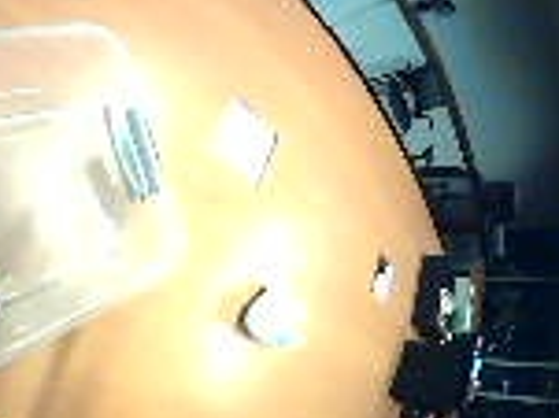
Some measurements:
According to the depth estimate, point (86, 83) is 0.282 meters from the camera.
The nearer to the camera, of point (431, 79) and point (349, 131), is point (349, 131).
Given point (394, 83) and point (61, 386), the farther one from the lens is point (394, 83).
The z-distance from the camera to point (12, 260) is 0.254 meters.
